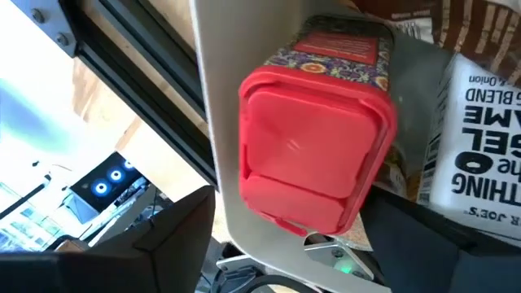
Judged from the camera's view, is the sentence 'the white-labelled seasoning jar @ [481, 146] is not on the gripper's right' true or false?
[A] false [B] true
A
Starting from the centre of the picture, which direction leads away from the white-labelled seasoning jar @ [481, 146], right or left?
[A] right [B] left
B
